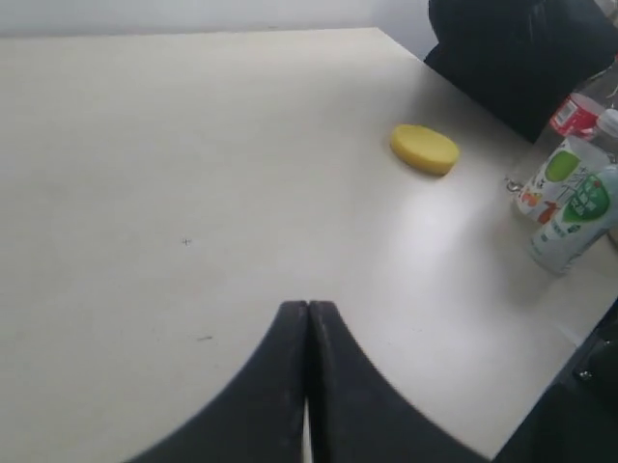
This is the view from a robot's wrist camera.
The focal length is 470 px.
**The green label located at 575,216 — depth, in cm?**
The green label located at 575,216 sits about 54.4 cm away.

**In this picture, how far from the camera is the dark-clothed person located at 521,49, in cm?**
Somewhere near 75.7 cm.

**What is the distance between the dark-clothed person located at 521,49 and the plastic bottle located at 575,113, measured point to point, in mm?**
About 214 mm apart.

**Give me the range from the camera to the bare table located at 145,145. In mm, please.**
530 mm, roughly.

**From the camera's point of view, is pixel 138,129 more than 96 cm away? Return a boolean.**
false

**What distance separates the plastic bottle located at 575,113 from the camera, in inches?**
Close to 23.3 in.

